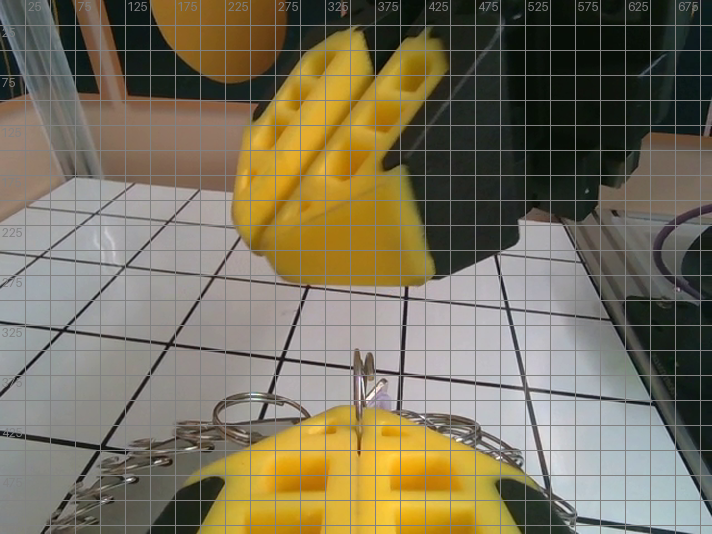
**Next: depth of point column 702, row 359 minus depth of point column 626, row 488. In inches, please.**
2.0

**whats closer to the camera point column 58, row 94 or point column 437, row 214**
point column 437, row 214

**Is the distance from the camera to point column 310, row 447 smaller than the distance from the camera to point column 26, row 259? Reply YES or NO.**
YES

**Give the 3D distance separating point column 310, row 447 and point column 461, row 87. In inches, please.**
2.9

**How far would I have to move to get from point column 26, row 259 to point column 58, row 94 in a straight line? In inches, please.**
11.2

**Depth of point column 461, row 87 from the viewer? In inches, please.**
3.4

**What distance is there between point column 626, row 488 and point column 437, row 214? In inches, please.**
11.5

